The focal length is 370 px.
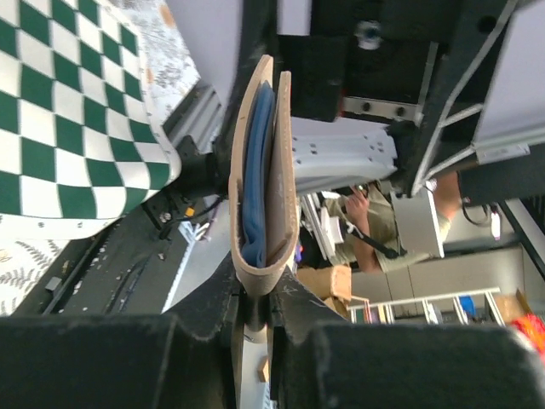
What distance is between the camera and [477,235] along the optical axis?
5.024 m

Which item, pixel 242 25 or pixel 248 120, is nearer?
pixel 248 120

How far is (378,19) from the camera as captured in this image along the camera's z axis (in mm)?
203

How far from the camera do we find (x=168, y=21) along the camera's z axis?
2.136 feet

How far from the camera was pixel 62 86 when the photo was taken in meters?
0.377

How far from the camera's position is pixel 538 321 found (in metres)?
3.665

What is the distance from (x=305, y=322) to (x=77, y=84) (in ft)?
1.392

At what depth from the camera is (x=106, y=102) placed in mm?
441

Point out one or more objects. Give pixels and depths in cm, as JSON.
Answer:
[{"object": "card holder", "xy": [263, 170], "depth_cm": 10.8}]

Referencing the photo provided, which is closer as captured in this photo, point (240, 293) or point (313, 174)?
point (240, 293)

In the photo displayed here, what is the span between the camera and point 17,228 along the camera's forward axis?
296 mm

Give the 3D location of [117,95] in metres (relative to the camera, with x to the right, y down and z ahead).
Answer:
(-0.200, -0.140, 0.466)

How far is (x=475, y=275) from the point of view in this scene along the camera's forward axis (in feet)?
15.188

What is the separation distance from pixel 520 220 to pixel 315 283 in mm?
3449

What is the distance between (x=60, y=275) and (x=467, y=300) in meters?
4.672

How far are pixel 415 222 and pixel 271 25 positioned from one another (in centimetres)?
103.9

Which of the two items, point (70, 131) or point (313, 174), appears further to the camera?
point (313, 174)

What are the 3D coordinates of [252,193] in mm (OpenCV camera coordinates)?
(-6, -3, 103)
